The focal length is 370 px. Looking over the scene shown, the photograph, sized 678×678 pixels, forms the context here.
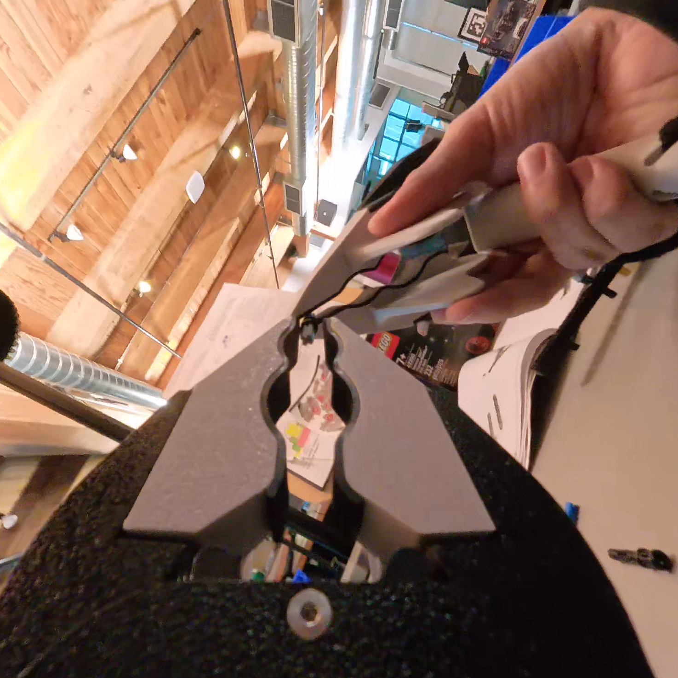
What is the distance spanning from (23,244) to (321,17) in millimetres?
4758

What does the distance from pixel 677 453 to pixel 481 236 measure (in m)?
0.127

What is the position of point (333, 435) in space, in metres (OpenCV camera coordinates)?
(-0.009, 0.143, 0.527)

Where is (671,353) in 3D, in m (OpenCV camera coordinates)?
(0.166, 0.009, 0.198)

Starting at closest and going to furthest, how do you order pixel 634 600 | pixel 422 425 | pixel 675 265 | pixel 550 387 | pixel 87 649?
1. pixel 87 649
2. pixel 422 425
3. pixel 634 600
4. pixel 675 265
5. pixel 550 387

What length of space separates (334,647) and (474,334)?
44.6 centimetres

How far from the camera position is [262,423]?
0.084m

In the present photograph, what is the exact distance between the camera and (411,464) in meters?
0.076

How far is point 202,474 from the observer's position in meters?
0.071

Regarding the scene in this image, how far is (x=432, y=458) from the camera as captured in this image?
7.8cm

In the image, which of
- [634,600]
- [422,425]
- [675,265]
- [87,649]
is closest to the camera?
[87,649]

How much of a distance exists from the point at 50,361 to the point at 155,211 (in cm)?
195.4

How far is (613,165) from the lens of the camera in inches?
5.33

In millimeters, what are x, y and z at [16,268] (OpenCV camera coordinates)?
(-2451, -527, 2676)

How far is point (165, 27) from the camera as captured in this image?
9.125 ft

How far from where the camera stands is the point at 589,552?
0.063 meters

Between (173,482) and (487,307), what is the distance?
13.2 cm

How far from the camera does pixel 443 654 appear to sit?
0.148 feet

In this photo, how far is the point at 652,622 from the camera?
14.3 centimetres

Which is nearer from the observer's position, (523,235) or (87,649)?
(87,649)

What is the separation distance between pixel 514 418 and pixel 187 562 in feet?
0.916

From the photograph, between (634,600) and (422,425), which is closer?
(422,425)

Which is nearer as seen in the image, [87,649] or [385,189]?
[87,649]
